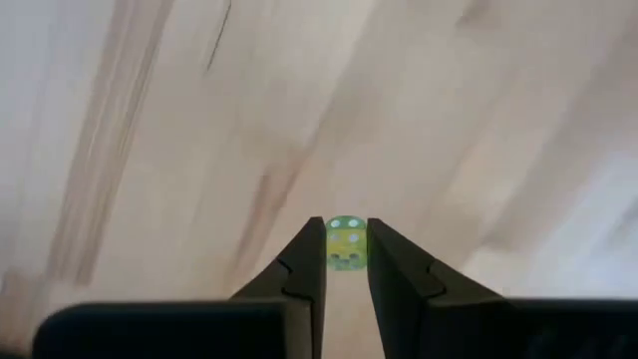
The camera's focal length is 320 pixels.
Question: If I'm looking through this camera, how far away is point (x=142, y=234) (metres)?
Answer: 0.195 m.

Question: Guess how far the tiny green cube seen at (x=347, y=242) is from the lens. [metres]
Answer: 0.107 m.

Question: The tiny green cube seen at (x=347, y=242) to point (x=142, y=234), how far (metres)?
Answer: 0.146 m.

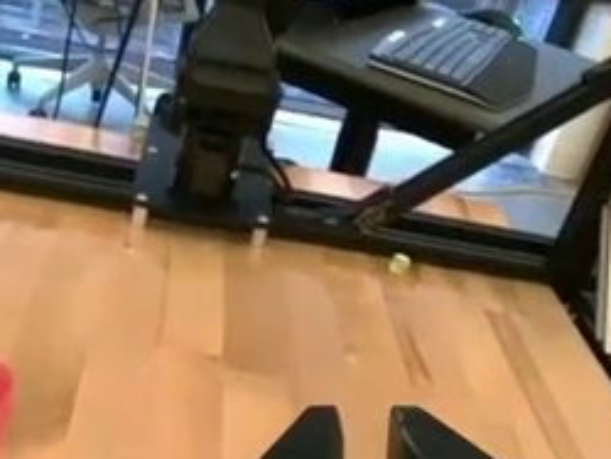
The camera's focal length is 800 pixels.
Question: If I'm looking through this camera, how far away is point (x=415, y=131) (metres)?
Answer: 1.031 m.

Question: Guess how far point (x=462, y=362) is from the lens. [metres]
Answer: 0.638 m.

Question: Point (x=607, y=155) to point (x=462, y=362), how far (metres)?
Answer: 0.246 m.

